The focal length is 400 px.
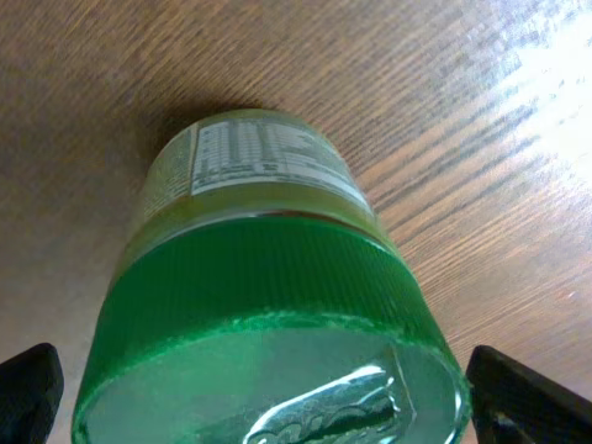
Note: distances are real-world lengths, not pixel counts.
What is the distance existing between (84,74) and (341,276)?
0.304ft

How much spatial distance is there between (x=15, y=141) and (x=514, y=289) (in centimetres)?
19.8

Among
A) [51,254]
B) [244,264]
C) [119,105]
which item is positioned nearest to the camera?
[244,264]

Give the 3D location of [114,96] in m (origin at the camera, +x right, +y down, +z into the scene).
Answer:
(-0.053, -0.036, 0.111)

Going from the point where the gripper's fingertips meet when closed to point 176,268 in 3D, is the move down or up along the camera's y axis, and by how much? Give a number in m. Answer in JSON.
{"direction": "up", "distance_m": 0.027}

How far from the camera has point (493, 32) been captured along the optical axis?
0.12 meters

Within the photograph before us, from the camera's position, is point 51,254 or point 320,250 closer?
point 320,250

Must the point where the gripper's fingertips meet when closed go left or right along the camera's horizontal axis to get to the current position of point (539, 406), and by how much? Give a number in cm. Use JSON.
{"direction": "right", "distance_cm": 5.2}

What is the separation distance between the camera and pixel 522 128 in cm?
13.7

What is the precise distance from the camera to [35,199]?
0.12m

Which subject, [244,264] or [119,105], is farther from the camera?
[119,105]

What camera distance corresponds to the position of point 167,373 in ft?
0.19

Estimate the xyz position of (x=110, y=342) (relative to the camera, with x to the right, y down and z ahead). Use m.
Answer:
(-0.030, 0.019, 0.061)

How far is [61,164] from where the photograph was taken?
0.389 ft

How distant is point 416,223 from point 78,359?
0.498 feet

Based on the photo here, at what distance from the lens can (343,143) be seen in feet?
0.43

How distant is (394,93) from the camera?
0.12 m

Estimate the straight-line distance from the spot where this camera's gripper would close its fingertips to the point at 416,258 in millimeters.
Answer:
90

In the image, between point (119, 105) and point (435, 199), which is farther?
point (435, 199)

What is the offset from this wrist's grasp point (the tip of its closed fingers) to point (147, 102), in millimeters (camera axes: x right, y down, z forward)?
(-34, -69, 19)

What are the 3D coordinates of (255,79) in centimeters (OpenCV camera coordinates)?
(-1.2, -4.1, 11.5)

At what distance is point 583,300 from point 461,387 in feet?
0.52

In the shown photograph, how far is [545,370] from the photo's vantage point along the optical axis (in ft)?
0.72

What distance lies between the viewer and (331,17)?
0.358 ft

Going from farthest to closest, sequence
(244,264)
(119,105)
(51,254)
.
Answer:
(51,254) > (119,105) > (244,264)

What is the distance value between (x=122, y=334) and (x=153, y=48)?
80 millimetres
